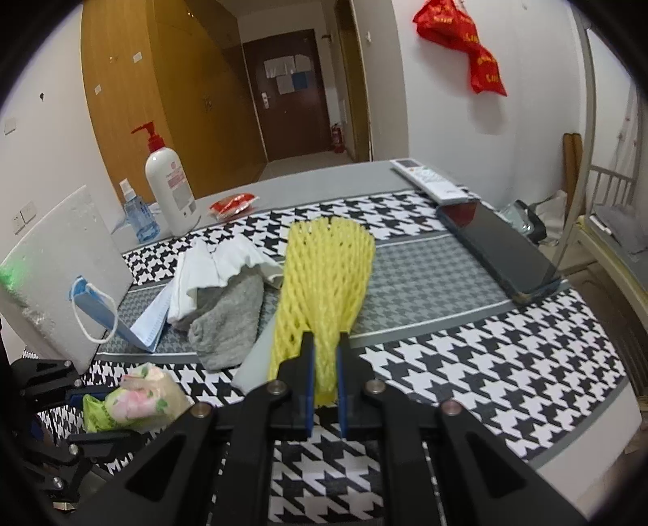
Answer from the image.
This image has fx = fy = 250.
The camera sees the remote seen at (x=429, y=183) at a depth of 0.318m.
The distance between the camera and the small spray bottle seen at (x=138, y=215) comes out to 0.348m.
The lotion pump bottle seen at (x=167, y=190) and the grey sock seen at (x=231, y=319) differ in depth, and the closer of them is the grey sock.
When the red packet seen at (x=235, y=202) and the dark phone seen at (x=498, y=251) are compared by camera distance, the farther is the red packet.
